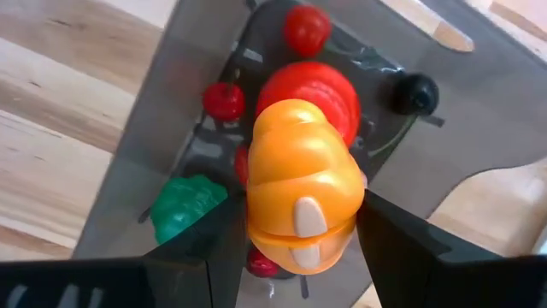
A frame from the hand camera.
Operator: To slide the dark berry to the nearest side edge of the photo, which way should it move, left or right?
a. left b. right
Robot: b
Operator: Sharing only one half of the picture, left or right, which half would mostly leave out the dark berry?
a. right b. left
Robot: b
